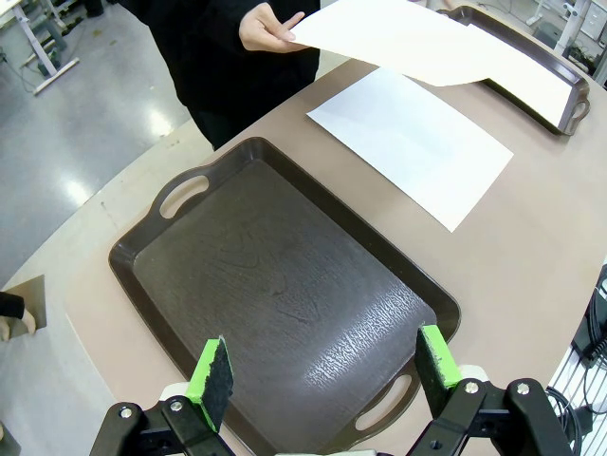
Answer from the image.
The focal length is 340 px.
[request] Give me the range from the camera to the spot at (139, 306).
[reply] 1.2 feet
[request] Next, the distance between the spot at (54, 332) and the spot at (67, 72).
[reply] 7.1 feet
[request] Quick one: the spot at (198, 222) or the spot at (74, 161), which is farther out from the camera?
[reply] the spot at (74, 161)
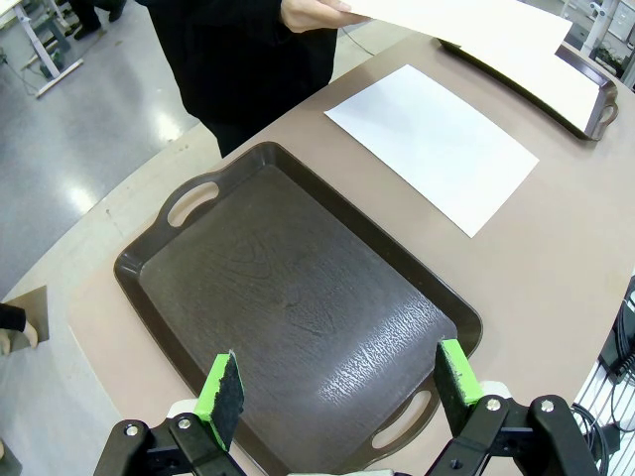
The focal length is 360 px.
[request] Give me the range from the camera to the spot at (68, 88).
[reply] 6.5 feet
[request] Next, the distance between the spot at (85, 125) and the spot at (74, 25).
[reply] 6.6 feet
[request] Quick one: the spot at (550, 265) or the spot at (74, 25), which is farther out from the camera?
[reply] the spot at (74, 25)
